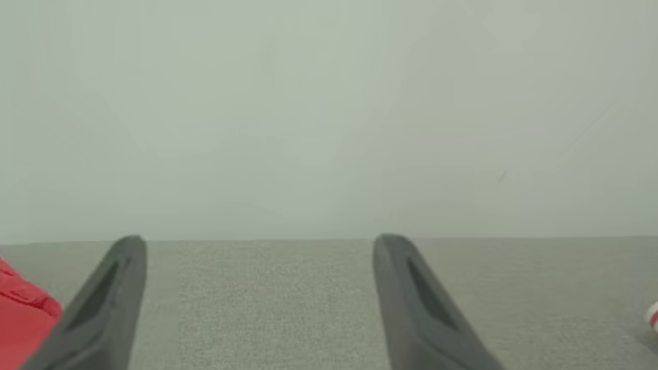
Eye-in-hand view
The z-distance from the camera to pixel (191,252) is 44 cm.
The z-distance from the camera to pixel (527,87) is 63 cm.
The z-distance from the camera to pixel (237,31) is 57 cm.
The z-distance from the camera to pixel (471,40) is 61 cm.
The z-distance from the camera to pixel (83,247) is 46 cm.
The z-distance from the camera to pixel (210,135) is 60 cm.
